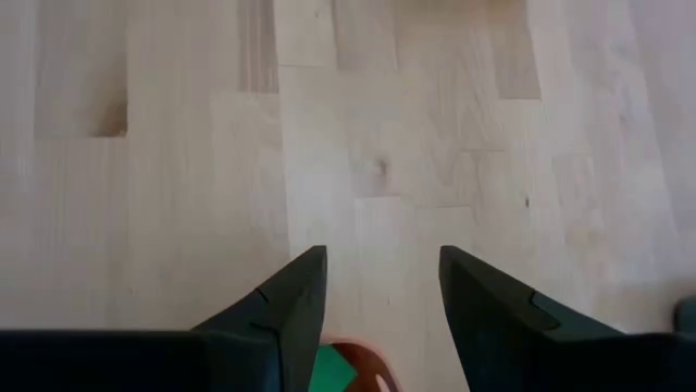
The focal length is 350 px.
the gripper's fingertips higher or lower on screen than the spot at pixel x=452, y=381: Higher
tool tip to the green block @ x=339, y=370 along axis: 71 millimetres
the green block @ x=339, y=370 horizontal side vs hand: Left
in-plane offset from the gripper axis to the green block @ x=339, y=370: Left 18 millimetres and down 122 millimetres
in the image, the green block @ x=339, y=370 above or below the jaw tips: Below
